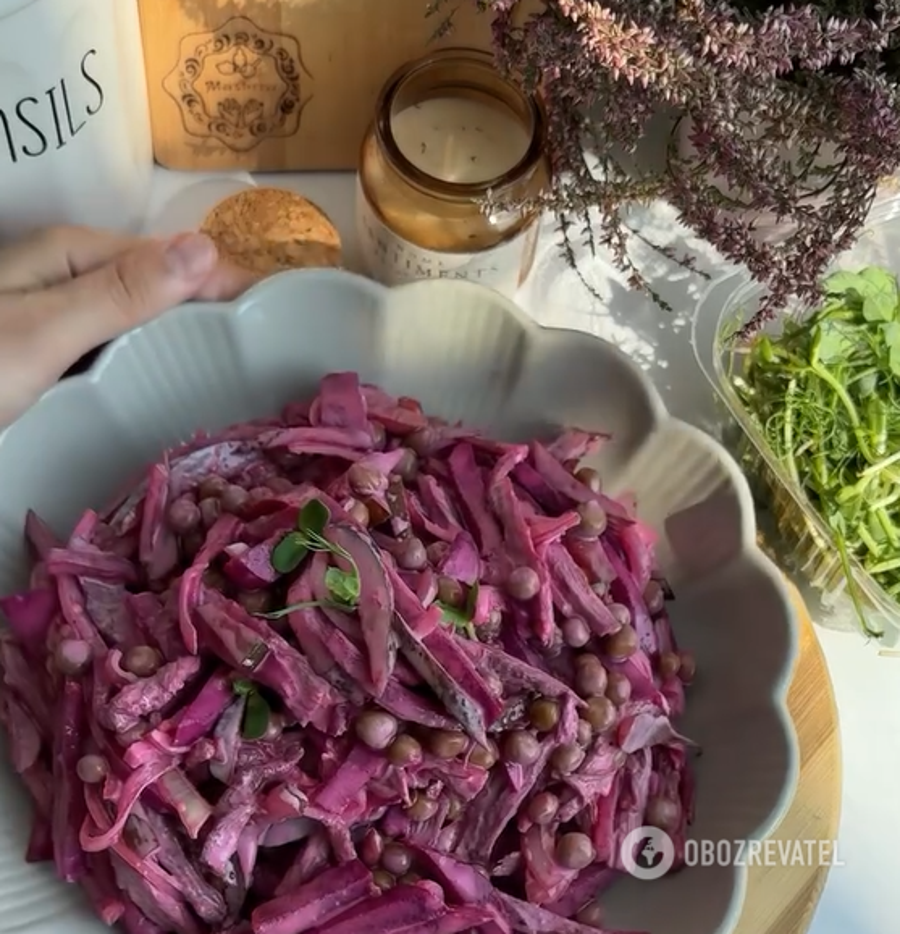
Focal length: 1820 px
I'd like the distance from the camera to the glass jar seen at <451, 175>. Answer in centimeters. 69 centimeters
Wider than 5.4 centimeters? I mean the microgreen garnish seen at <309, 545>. nope
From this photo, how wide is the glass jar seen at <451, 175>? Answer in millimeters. 71 millimeters
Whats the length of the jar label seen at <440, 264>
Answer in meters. 0.07 meters
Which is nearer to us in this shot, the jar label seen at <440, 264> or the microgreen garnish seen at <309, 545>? the microgreen garnish
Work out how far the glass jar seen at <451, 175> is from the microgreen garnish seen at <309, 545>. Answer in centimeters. 18 centimeters
